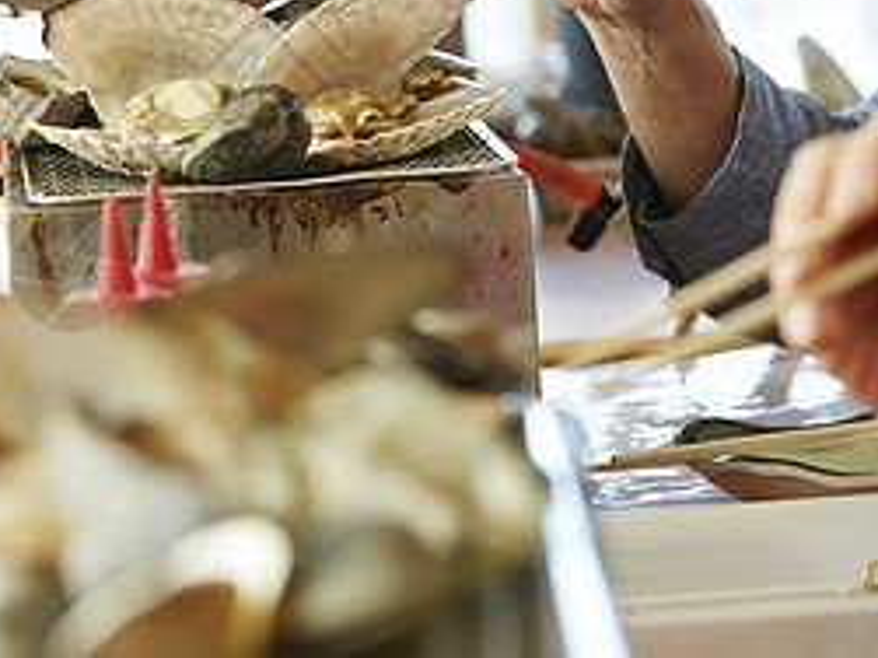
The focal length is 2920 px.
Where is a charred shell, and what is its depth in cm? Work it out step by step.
Location: (250, 138)
Opposite edges: (183, 169), (302, 113)
Span in pixels = √((302 − 183)² + (169 − 113)²) = 132 px
Real span ≈ 5.8 cm
Depth = focal length × real span ÷ span in pixels = 2920 × 5.8 ÷ 132 = 128.3 cm
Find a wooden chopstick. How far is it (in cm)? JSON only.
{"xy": [746, 446], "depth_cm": 133.6}
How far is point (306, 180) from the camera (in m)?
1.287
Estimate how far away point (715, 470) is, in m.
1.337
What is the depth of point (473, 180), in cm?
128.0
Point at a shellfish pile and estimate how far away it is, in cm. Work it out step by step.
Location: (260, 78)
Opposite edges: (33, 124), (494, 92)
Span in pixels = √((494 − 33)² + (124 − 92)²) = 462 px
Real span ≈ 22.0 cm
Depth = focal length × real span ÷ span in pixels = 2920 × 22.0 ÷ 462 = 139.0 cm
